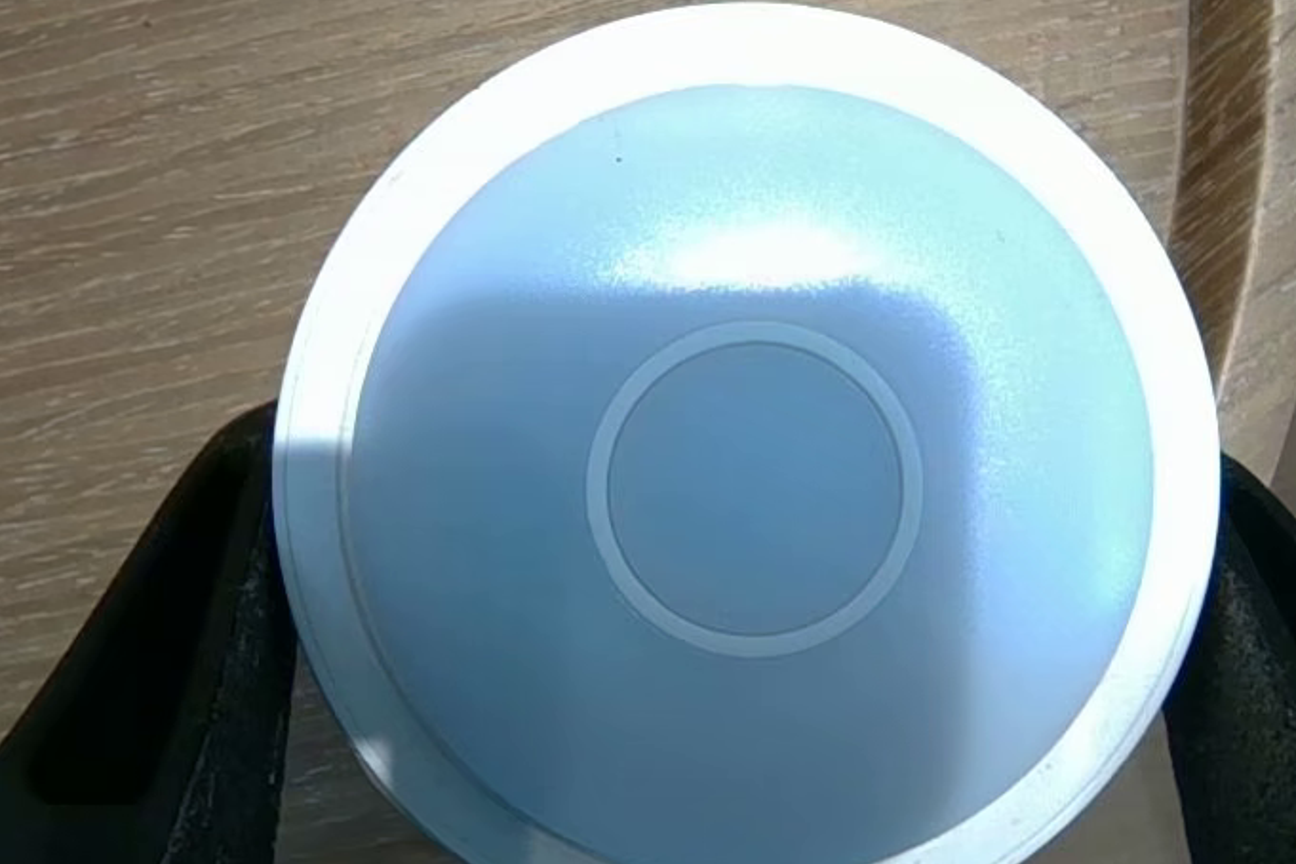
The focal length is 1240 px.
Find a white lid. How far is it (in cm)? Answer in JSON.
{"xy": [746, 408], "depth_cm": 8.8}
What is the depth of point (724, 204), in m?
0.09
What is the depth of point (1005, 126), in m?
0.09
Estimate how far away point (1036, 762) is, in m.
0.09
